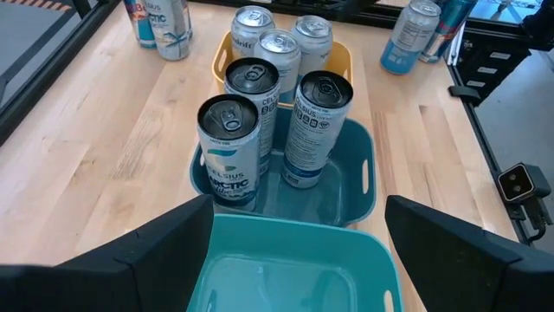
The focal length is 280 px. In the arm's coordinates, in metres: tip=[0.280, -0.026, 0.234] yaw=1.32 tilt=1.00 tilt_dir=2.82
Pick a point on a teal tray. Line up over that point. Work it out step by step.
Teal tray: at (286, 269)
Where the gripper would land: (266, 309)
Offset right in the image: about 0.021 m
Offset up in the image: about 0.042 m
Image right, in the arm's axes = (cos(yaw), sin(yaw)) = (cos(1.32), sin(1.32)) = (0.248, 0.969)
Image up, in the arm's axes = (-sin(yaw), cos(yaw)) = (-0.969, 0.248)
Move = offset right * image right + offset up * image up = 0.021 * (0.248, 0.969) + 0.042 * (-0.969, 0.248) = (-0.035, 0.031) m
Target = tip + move = (0.280, -0.026) + (-0.035, 0.031) = (0.245, 0.005) m
Length of the move = sqrt((-0.035)^2 + 0.031^2) = 0.047 m
Already lined up (within 0.02 m)? 0.047 >= 0.02, so no
